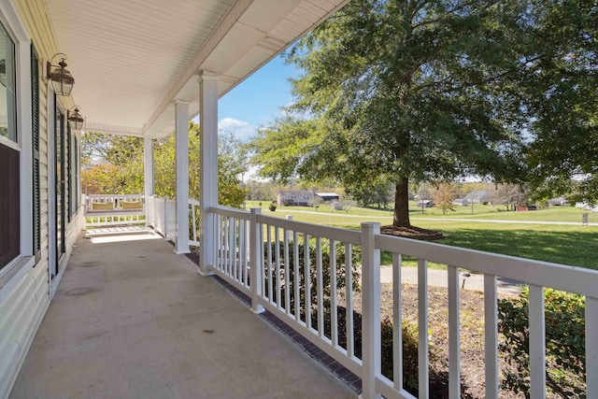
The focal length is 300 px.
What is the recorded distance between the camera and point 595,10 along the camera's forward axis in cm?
592

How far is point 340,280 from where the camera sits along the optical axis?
3090 mm

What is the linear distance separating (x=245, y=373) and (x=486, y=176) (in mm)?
7947

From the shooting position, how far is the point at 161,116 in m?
6.01

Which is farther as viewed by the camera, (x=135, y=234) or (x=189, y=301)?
(x=135, y=234)

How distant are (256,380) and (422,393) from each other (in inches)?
35.2

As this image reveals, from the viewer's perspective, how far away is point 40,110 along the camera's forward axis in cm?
271

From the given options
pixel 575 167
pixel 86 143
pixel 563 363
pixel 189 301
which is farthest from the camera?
pixel 86 143

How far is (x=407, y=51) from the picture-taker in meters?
7.67

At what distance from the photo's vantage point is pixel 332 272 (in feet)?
6.08

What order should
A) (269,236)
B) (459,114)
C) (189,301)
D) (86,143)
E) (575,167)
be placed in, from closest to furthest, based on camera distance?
(269,236)
(189,301)
(575,167)
(459,114)
(86,143)

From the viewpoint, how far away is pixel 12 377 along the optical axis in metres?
1.66

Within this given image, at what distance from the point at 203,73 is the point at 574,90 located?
7.24 meters

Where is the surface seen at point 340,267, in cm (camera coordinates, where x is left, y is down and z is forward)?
(-43, 71, 318)

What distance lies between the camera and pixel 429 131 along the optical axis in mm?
7383

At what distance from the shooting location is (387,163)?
8.62 meters

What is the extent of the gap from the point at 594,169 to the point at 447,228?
4.24m

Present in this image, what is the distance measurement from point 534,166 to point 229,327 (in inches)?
307

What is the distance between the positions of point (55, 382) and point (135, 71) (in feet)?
12.7

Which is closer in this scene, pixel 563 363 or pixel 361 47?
pixel 563 363

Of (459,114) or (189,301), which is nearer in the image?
(189,301)

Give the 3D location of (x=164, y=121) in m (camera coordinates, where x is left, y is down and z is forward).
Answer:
(2.87, -1.66, 6.53)

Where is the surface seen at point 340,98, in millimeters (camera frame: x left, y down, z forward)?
(-1187, -2880, 8703)
